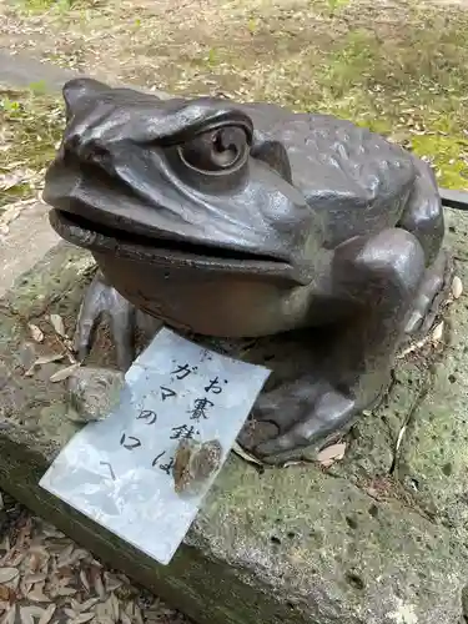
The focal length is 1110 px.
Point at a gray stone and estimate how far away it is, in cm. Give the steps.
Position in the image: (94, 392)
Opposite edges: (74, 418), (115, 371)
Apparent size = sqrt((115 - 74)^2 + (418 - 371)^2) = 62 px
Actual size ≈ 6.9 cm
Distance = focal length * actual size / apparent size = 1110 * 6.9 / 62 = 123.5 cm
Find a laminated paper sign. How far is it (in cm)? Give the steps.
Position in the image: (152, 438)
Opposite edges: (95, 521), (220, 356)
Apparent size = sqrt((220 - 95)^2 + (521 - 356)^2) = 207 px
Actual size ≈ 22.4 cm
Distance = focal length * actual size / apparent size = 1110 * 22.4 / 207 = 120.1 cm
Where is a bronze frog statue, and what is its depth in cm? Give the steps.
Position in the image: (253, 236)
Opposite edges: (63, 139), (422, 326)
Apparent size = sqrt((422 - 63)^2 + (326 - 139)^2) = 405 px
Actual size ≈ 40.5 cm
Distance = focal length * actual size / apparent size = 1110 * 40.5 / 405 = 111.0 cm
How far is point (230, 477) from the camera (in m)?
1.236
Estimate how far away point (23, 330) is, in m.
1.414
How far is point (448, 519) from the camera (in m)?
1.205
